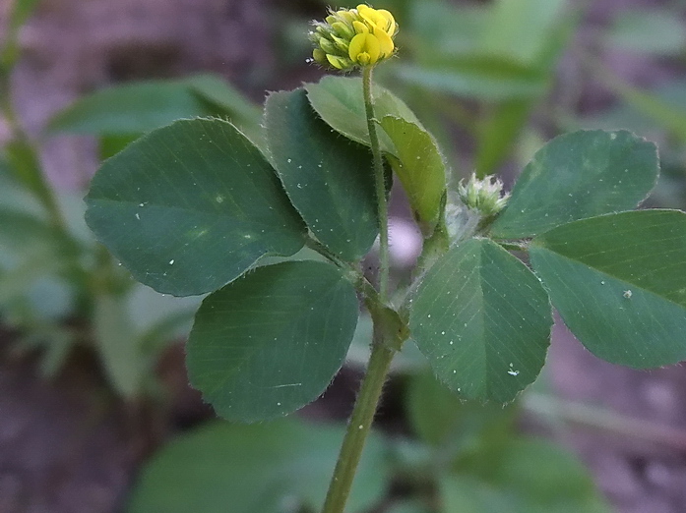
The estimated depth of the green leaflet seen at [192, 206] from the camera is 7 cm.
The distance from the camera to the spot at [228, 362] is 7 cm.
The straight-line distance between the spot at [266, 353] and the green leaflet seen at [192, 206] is 1 cm.
